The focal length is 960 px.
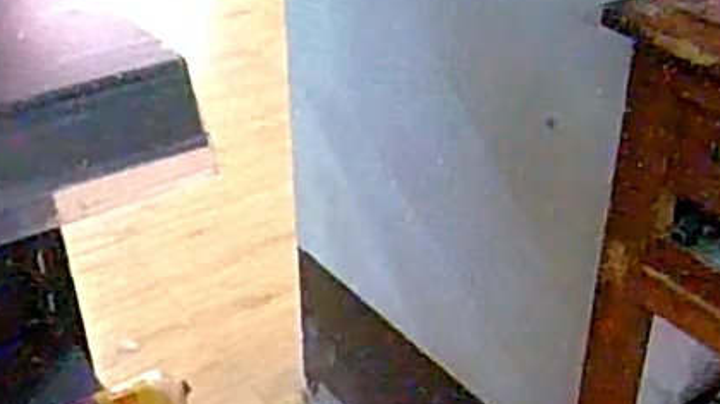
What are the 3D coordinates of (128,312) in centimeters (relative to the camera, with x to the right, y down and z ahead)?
(-37.1, 18.1, 161.1)

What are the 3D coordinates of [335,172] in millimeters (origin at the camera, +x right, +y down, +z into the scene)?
(-26, -34, 1170)

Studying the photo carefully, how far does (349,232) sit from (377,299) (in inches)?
3.56

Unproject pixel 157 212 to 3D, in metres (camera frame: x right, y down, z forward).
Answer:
(-0.359, 0.021, 1.791)

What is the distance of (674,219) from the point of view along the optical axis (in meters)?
0.70

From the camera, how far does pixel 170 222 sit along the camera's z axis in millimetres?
1772

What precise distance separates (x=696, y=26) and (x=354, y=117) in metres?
0.53

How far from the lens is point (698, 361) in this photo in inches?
37.90

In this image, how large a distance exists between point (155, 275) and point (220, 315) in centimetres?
15.9

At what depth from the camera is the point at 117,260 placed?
5.598ft

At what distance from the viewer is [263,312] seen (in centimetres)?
156.4

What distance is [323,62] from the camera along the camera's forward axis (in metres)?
1.09

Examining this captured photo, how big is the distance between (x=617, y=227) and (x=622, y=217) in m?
0.01

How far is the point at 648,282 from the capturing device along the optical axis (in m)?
0.73

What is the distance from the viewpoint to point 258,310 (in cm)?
157.0

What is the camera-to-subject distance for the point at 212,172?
187.9 centimetres
